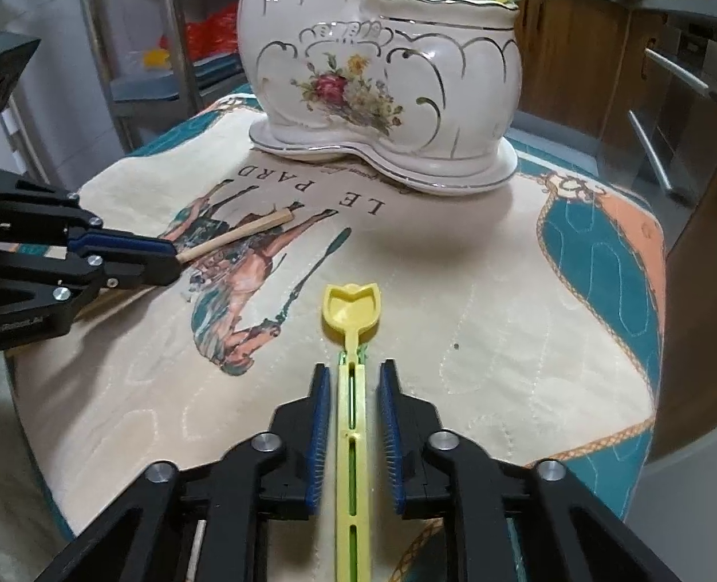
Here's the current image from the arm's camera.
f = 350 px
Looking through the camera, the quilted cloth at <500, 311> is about 5.8 in away.
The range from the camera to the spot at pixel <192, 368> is 5.2 in.
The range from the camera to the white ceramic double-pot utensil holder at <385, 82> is 5.7 in.
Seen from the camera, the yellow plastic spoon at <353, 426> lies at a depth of 4.6 in.
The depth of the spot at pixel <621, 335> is 5.2 in.
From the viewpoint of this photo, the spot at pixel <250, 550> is 1.9 in away.
